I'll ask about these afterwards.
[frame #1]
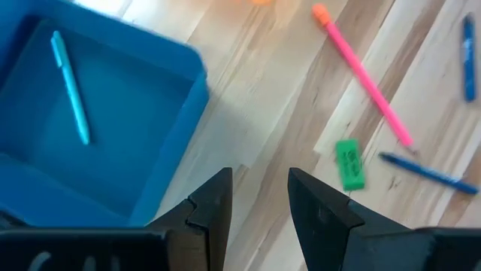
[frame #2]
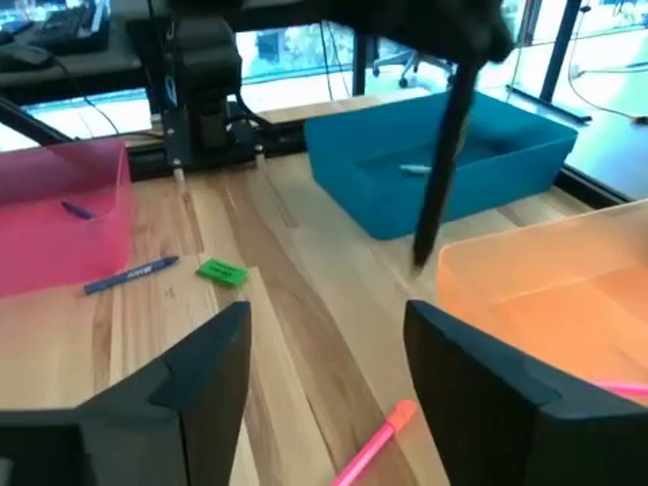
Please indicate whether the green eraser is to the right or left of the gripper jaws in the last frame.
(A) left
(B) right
(A)
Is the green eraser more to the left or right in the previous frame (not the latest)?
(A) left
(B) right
(B)
